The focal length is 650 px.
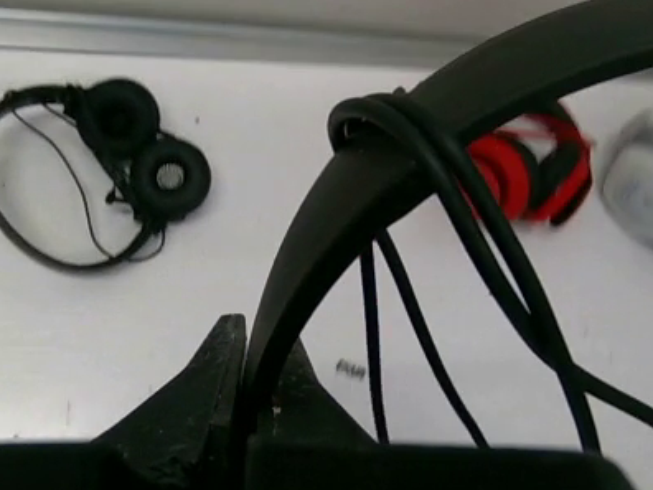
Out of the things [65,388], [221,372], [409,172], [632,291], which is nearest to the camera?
[409,172]

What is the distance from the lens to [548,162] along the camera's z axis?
0.627 metres

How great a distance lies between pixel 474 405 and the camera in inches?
23.82

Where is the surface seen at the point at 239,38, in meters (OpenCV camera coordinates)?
(-0.088, -0.208, 0.658)

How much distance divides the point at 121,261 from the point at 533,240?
41.7 cm

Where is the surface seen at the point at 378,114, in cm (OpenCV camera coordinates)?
(0.7, -1.7, 8.5)

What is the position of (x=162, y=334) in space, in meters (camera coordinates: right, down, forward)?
(-0.137, 0.074, 0.531)

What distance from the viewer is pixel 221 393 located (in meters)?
0.098

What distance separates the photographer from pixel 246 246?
58.1 cm

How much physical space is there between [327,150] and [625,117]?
389 millimetres

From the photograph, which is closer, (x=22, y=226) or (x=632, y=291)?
(x=22, y=226)

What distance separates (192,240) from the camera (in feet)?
1.859

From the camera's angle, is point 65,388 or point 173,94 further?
point 173,94

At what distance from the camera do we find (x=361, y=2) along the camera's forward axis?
0.668 meters

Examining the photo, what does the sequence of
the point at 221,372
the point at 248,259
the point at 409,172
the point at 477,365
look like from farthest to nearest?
the point at 477,365 → the point at 248,259 → the point at 221,372 → the point at 409,172

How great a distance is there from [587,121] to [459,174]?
30.01 inches

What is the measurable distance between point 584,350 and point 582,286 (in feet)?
0.226

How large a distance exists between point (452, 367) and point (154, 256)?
0.292m

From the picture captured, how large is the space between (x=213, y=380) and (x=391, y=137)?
48 mm

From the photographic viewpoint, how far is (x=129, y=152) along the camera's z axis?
0.535 metres

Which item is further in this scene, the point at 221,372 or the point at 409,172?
the point at 221,372

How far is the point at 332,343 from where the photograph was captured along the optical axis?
578 millimetres

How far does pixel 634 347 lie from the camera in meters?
0.687
